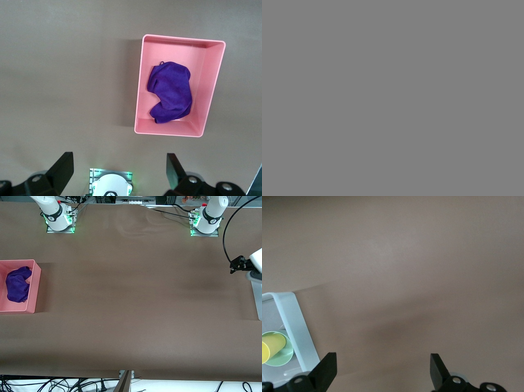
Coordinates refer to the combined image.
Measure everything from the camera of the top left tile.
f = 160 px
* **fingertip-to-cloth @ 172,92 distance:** 17.6 inches
